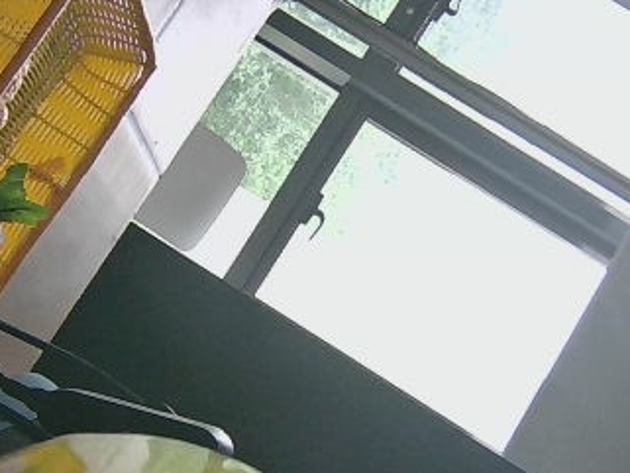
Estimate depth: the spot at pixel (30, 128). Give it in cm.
around 69.8 cm
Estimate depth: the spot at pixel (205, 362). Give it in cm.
around 100.6 cm
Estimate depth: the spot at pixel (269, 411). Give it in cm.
around 105.9 cm
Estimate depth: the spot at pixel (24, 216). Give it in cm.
around 67.9 cm
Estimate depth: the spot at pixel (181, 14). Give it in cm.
around 86.3 cm
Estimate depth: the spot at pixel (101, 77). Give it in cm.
around 72.8 cm
